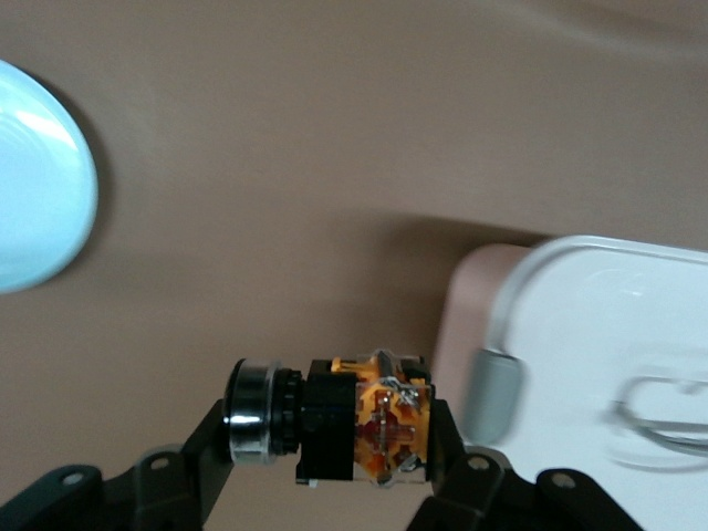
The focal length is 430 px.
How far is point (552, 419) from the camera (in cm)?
29.8
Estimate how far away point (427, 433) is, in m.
0.136
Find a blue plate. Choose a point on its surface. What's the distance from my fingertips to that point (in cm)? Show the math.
Where the fingertips would meet: pixel (330, 432), depth ≈ 16.4 cm
Blue plate: pixel (48, 170), depth ≈ 34.7 cm
Forward = object depth - fingertip depth = 34.7 - 16.4 = 18.3 cm
Right of the fingertips ≈ -24.2 cm
Down from the fingertips ≈ -14.3 cm
Total distance = √(forward² + right² + down²) = √(18.3² + (-24.2)² + (-14.3)²) = 33.5 cm
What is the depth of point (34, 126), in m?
0.339
